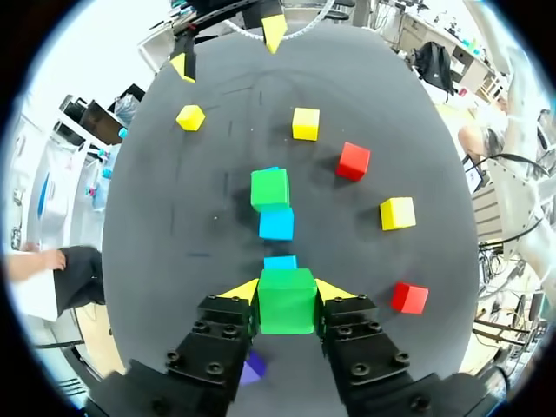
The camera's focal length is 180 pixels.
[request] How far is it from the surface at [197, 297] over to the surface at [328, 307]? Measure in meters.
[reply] approximately 0.186 m
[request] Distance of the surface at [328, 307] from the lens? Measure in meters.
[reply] approximately 0.071 m
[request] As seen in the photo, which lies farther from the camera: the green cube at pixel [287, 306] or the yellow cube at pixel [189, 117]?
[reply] the yellow cube
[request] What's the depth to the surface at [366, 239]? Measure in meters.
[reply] approximately 0.189 m
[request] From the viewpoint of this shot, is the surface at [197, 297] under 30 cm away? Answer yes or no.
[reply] yes
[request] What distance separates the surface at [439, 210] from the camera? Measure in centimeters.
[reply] approximately 18.6 cm
